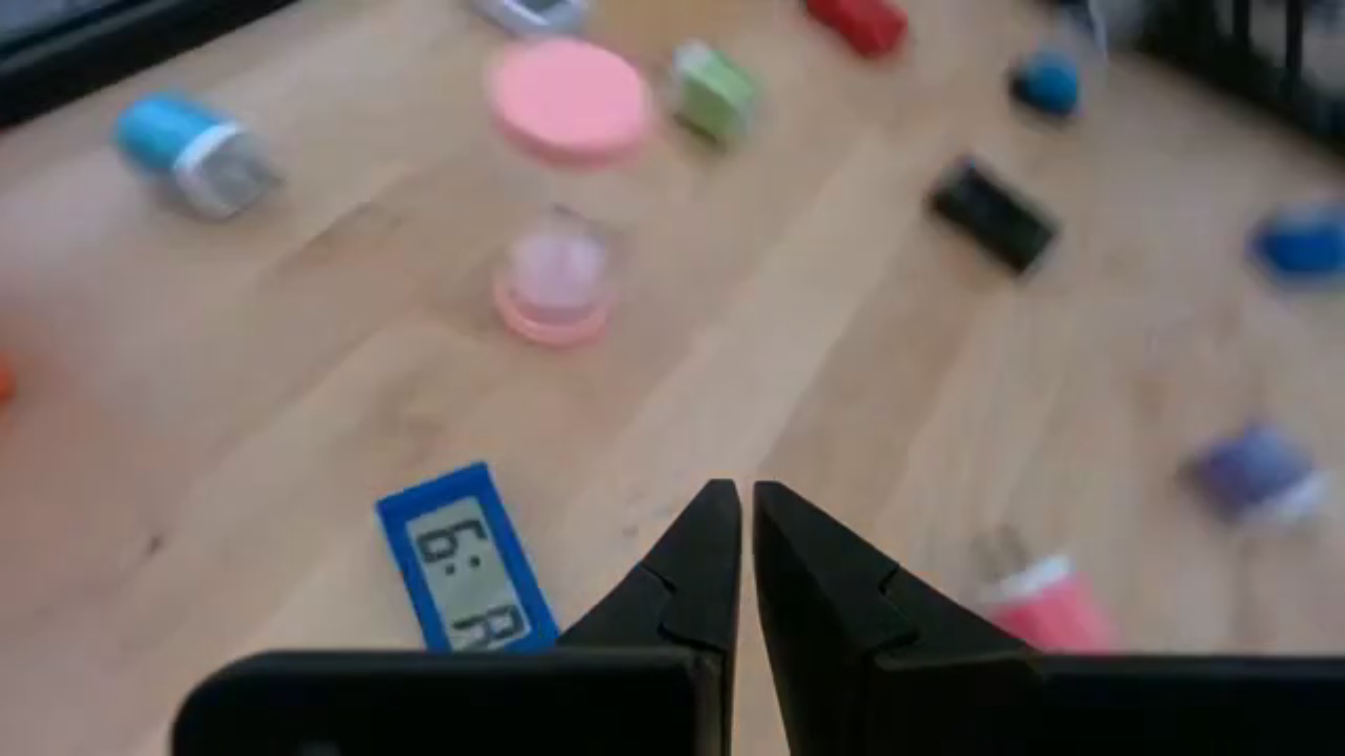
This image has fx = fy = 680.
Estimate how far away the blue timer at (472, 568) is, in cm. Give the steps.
Actual span ≈ 3.4 cm
Edge pixels: (408, 593), (522, 550)
Span in pixels = √((522 - 408)² + (593 - 550)²) = 122 px
Distance from the camera = focal length × actual span / span in pixels = 680 × 3.4 / 122 = 19.0 cm
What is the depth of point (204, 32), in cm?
29.4
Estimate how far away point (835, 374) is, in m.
0.28
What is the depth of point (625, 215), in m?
0.29
